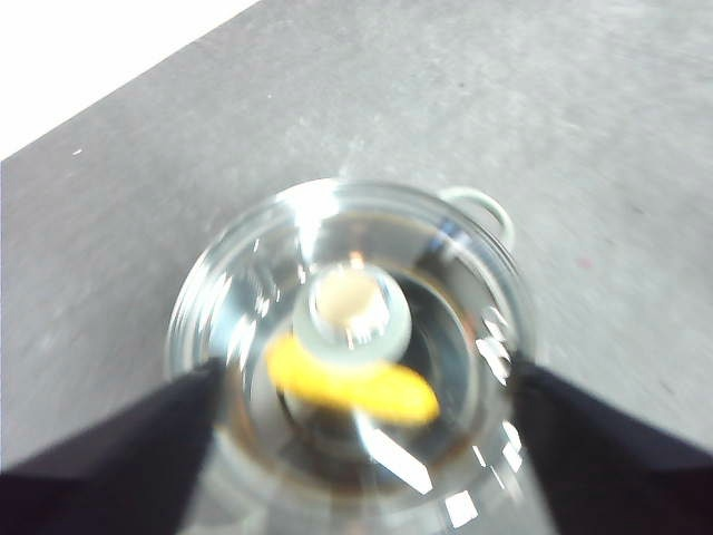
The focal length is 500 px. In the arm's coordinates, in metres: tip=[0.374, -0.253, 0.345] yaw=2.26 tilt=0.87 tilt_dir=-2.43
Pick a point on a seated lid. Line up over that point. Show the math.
Seated lid: at (351, 358)
Spot straight below the gripper: (382, 505)
Error right in the image: about -0.015 m
Error up in the image: about 0.064 m
Image right, in the arm's axes = (cos(yaw), sin(yaw)) = (cos(2.26), sin(2.26)) = (-0.636, 0.772)
Image up, in the arm's axes = (-sin(yaw), cos(yaw)) = (-0.772, -0.636)
Move = error right * image right + error up * image up = -0.015 * (-0.636, 0.772) + 0.064 * (-0.772, -0.636) = (-0.040, -0.052) m
Goal = tip + move = (0.374, -0.253) + (-0.040, -0.052) = (0.334, -0.305) m
Distance to move = sqrt((-0.040)^2 + (-0.052)^2) = 0.066 m
Lined up already (within 0.02 m)? 0.066 >= 0.02, so no
